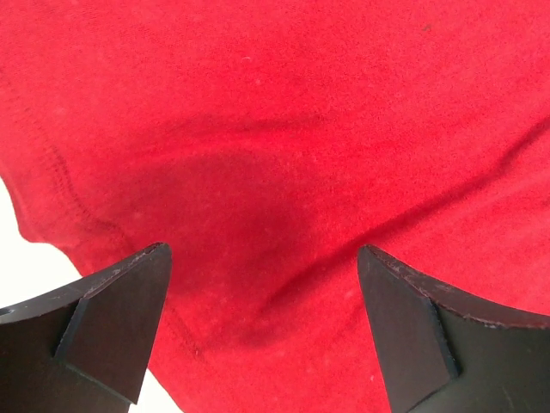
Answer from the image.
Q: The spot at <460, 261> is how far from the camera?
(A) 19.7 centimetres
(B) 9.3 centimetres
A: (A)
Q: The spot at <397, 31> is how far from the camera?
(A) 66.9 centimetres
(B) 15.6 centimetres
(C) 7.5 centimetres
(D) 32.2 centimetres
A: (B)
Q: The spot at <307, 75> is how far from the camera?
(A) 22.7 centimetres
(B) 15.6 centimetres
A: (B)
